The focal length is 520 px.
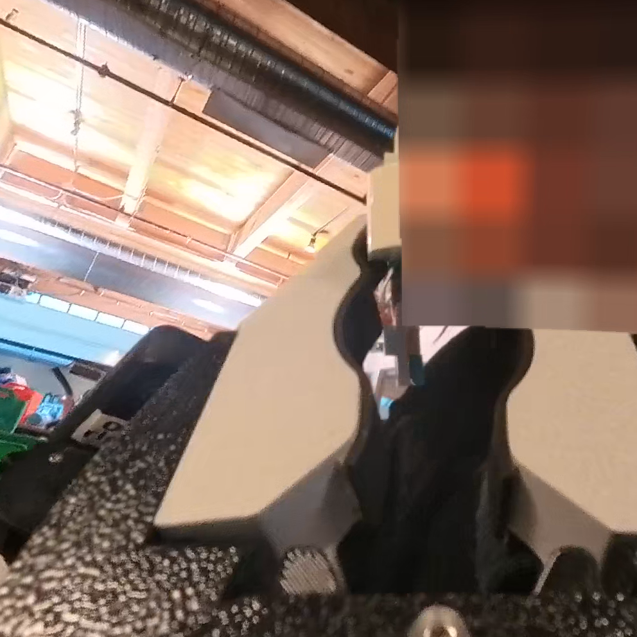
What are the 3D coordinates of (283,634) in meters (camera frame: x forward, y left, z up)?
(0.054, 0.002, -0.030)

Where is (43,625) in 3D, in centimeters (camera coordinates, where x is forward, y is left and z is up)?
(6.5, 2.7, -3.1)

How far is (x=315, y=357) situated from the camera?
9.1 cm

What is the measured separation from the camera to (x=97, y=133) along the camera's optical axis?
17.755 feet

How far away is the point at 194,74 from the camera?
8.740ft

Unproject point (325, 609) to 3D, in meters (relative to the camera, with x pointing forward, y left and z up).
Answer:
(0.055, -0.002, -0.029)

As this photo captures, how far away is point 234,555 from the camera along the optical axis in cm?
6.6

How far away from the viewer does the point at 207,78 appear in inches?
104.64

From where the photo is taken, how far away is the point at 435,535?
0.324m

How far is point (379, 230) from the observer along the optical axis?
10.6cm

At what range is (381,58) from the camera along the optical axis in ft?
8.366

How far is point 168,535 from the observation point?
71 mm
